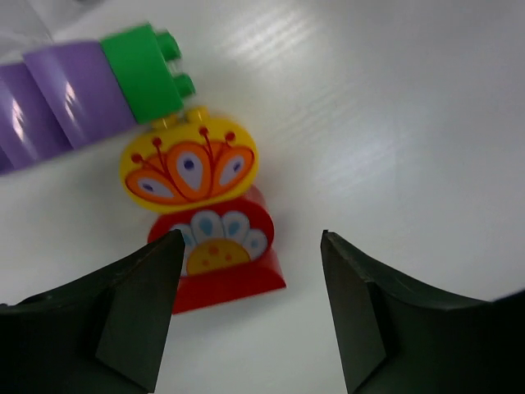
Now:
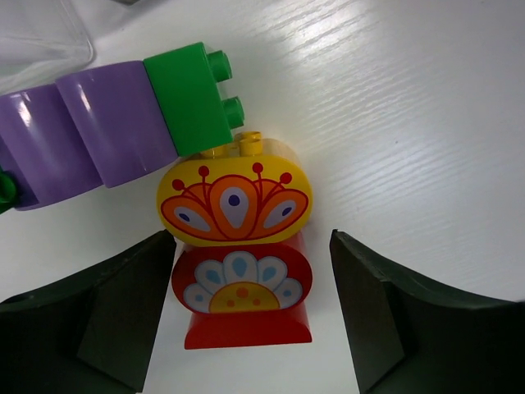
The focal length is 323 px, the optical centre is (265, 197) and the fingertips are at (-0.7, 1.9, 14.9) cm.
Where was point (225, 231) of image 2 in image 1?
[186, 195]
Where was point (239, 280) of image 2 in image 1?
[208, 238]
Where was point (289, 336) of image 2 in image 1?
[264, 286]
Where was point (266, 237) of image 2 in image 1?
[224, 193]
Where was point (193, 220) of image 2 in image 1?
[156, 189]
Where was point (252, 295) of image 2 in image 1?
[223, 251]
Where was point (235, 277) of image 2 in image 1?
[204, 237]
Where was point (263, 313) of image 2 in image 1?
[236, 266]
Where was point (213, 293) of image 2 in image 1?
[188, 255]
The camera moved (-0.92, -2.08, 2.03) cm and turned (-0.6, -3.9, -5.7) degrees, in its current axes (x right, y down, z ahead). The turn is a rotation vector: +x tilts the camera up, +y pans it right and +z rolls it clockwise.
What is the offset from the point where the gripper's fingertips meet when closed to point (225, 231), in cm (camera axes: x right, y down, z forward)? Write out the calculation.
Match in image 1: (186, 195)
Lens distortion: small
Corrected for the turn = (186, 195) rotated by (0.6, 3.9, 5.7) degrees = (210, 185)
Disparity in y = 185 - 231 = -46 px
Pixels from centre = 185 - 197 = -12 px
Depth = (focal length * move down - pixels from centre * move ahead) / disparity = (323 * (-2.08) - (-12) * 2.03) / (-46) = (-671.84 - (-24.36)) / (-46) = -647.48 / (-46) = 14.1 cm
Right of the camera = (x - centre x) * depth / focal length = (225 - 265) * 14.1 / 323 = -1.7 cm
Down from the camera = (y - centre y) * depth / focal length = (231 - 197) * 14.1 / 323 = 1.5 cm
From the fingertips = (right, down, depth) - fingertips = (-1.7, 1.5, 14.1) - (-0.7, 1.9, 14.9) = (-1.0, -0.4, -0.8) cm
If I closed now, would that point be between the fingertips? yes
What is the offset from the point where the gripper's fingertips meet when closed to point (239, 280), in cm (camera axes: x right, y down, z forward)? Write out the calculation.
Match in image 1: (208, 238)
Lens distortion: small
Corrected for the turn = (208, 238) rotated by (0.6, 3.9, 5.7) degrees = (227, 229)
Disparity in y = 229 - 280 = -51 px
Pixels from centre = 229 - 197 = 32 px
Depth = (focal length * move down - pixels from centre * move ahead) / disparity = (323 * (-2.08) - 32 * 2.03) / (-51) = (-671.84 - 64.96) / (-51) = -736.8 / (-51) = 14.4 cm
Right of the camera = (x - centre x) * depth / focal length = (239 - 265) * 14.4 / 323 = -1.2 cm
Down from the camera = (y - centre y) * depth / focal length = (280 - 197) * 14.4 / 323 = 3.7 cm
From the fingertips = (right, down, depth) - fingertips = (-1.2, 3.7, 14.4) - (-0.7, 1.9, 14.9) = (-0.5, 1.8, -0.5) cm
If I closed now, would that point be between the fingertips? yes
